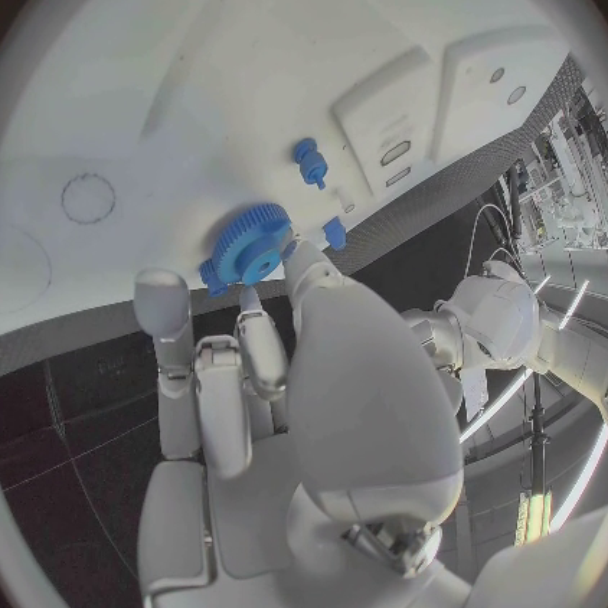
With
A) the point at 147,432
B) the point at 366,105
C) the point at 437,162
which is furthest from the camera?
the point at 147,432

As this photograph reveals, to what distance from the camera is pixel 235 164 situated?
8.2 cm

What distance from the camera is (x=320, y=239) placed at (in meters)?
0.235

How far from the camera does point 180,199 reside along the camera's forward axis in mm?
80

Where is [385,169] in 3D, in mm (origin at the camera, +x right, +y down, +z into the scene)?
(62, -83, 128)

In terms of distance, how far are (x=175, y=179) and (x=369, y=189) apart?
0.162 m

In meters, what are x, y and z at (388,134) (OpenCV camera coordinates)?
(0.049, -0.082, 0.093)

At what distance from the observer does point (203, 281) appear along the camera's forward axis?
0.143m

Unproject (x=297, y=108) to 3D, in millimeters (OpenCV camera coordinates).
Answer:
(-3, -69, 70)

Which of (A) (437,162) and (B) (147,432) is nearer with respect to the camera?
(A) (437,162)

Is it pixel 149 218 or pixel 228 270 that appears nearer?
pixel 149 218

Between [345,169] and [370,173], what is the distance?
0.020 metres

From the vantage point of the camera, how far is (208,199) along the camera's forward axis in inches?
3.62

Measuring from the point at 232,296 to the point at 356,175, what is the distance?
0.206 m

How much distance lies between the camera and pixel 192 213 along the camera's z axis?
9.3 cm

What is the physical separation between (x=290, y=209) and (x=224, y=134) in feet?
0.272

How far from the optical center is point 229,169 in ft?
0.271

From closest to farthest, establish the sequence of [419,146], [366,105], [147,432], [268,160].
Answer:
[366,105] < [268,160] < [419,146] < [147,432]

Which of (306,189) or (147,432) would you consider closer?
(306,189)

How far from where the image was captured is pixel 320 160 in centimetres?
8.9

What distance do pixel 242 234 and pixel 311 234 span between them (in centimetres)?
10.9

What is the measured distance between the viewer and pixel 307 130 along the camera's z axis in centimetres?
8.3

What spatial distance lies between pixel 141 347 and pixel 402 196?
816 millimetres
